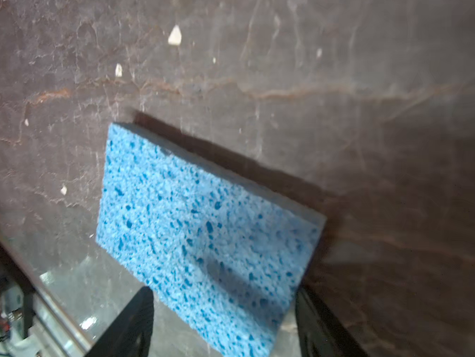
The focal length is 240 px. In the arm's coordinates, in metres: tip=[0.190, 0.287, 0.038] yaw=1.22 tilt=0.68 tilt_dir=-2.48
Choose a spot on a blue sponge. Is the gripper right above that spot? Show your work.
Blue sponge: at (212, 239)
Going straight down, the gripper lands at: (232, 286)
Error right in the image: about -0.010 m
Error up in the image: about 0.018 m
Image right, in the arm's axes = (cos(yaw), sin(yaw)) = (cos(1.22), sin(1.22)) = (0.344, 0.939)
Image up, in the arm's axes = (-sin(yaw), cos(yaw)) = (-0.939, 0.344)
Move = error right * image right + error up * image up = -0.010 * (0.344, 0.939) + 0.018 * (-0.939, 0.344) = (-0.020, -0.003) m
Target = tip + move = (0.190, 0.287) + (-0.020, -0.003) = (0.170, 0.284) m
Distance to move = sqrt((-0.020)^2 + (-0.003)^2) = 0.02022 m
Lined up (within 0.02 m)? 0.02022 >= 0.02, so no
